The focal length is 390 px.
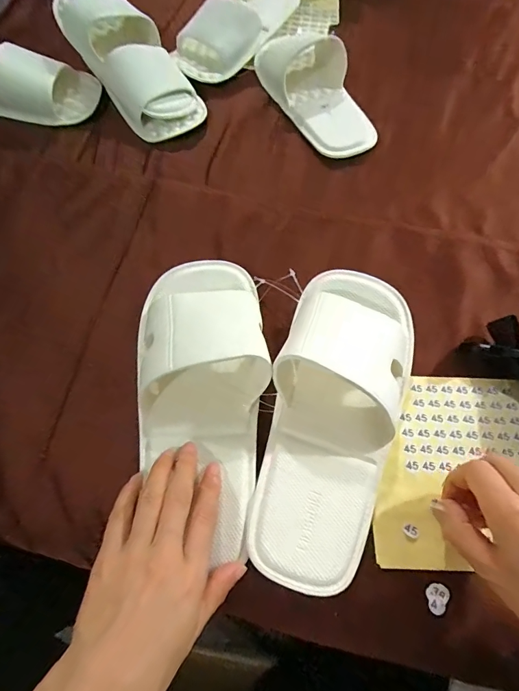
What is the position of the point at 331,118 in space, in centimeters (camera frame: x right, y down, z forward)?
(8.9, -28.2, 50.3)

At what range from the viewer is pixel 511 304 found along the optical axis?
40.4 centimetres

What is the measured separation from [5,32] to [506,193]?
28.73 inches

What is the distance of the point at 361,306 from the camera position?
1.180 feet

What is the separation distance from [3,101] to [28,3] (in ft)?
0.99

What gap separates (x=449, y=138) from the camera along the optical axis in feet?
1.67

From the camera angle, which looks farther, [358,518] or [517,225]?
[517,225]

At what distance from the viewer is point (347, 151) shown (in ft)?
1.60

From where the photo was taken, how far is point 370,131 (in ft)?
1.62

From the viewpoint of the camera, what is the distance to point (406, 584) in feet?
0.97

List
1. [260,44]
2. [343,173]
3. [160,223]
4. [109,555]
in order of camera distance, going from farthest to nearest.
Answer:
[260,44] > [343,173] > [160,223] > [109,555]

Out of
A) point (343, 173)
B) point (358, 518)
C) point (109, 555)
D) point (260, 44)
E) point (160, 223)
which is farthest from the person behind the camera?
point (260, 44)

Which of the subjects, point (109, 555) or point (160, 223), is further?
point (160, 223)

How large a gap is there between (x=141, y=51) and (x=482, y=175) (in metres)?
0.44

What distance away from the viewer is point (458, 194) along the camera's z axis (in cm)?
47.2

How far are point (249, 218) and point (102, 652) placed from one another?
404mm

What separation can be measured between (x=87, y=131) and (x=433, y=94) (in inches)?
17.96

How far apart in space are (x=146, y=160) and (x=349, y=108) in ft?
0.86

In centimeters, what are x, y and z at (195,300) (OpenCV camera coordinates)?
(-5.8, -3.9, 34.5)

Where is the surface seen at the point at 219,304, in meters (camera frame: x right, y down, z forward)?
(-0.038, -0.037, 0.356)

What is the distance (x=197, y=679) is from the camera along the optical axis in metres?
0.42

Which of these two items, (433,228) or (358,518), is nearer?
(358,518)

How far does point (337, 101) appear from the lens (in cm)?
51.6
